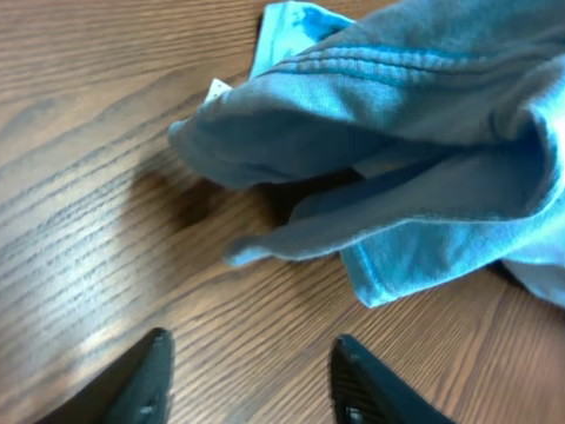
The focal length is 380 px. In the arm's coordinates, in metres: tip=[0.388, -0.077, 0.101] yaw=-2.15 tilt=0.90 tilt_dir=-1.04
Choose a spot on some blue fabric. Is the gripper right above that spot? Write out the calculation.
Blue fabric: at (460, 99)
Where the gripper would land: (138, 342)
Error right in the image ≈ 0.031 m
Error up in the image ≈ 0.056 m
Image right, in the arm's axes = (cos(yaw), sin(yaw)) = (cos(-2.15), sin(-2.15)) = (-0.547, -0.837)
Image up, in the arm's axes = (-sin(yaw), cos(yaw)) = (0.837, -0.547)
Move = error right · image right + error up · image up = 0.031 · (-0.547, -0.837) + 0.056 · (0.837, -0.547) = (0.030, -0.057) m
Goal = tip + move = (0.388, -0.077) + (0.030, -0.057) = (0.418, -0.134) m
Distance to move = √(0.030² + (-0.057)²) = 0.064 m
Lined up (within 0.02 m)? 0.064 ≥ 0.02, so no
